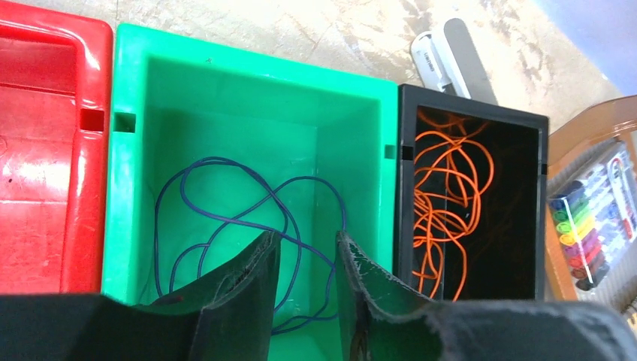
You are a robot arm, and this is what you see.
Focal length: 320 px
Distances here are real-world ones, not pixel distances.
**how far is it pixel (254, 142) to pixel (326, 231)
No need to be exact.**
0.07 metres

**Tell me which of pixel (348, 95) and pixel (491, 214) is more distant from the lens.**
pixel (491, 214)

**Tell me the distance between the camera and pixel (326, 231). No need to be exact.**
0.20 metres

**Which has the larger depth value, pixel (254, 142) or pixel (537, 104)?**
pixel (537, 104)

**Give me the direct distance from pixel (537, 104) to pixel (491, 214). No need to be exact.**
0.17 metres

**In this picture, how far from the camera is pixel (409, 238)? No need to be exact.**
0.16 metres

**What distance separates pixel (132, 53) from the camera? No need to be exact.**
0.11 metres

